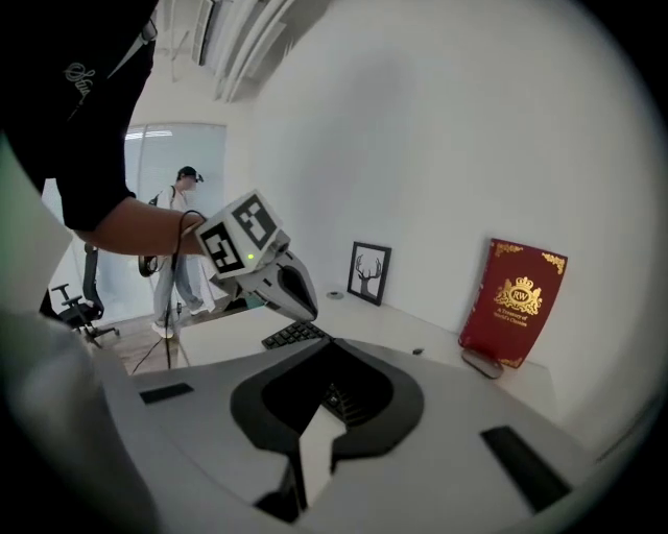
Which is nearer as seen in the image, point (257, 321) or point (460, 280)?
point (460, 280)

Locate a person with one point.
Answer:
(179,251)

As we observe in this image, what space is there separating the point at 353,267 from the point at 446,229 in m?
0.350

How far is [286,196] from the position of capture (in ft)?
3.114

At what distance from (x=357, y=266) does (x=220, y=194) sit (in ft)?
7.183

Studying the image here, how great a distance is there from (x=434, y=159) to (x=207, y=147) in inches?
97.23

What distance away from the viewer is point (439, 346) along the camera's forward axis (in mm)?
329

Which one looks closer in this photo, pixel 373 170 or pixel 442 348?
pixel 442 348

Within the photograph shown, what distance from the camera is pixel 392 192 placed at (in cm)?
45.1

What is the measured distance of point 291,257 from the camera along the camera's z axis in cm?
24.7

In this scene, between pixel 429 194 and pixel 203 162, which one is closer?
pixel 429 194

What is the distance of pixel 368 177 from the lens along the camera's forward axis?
501 mm

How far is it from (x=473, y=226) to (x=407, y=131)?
332 millimetres

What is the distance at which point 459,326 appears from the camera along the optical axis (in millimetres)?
362

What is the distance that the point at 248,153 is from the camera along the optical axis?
4.513 ft

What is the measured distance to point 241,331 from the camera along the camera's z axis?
1.191 ft

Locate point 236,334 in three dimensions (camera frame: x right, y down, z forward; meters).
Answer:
(-0.255, 0.182, 0.349)

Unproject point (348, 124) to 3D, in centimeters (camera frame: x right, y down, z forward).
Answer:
(5.2, -55.7, 50.5)
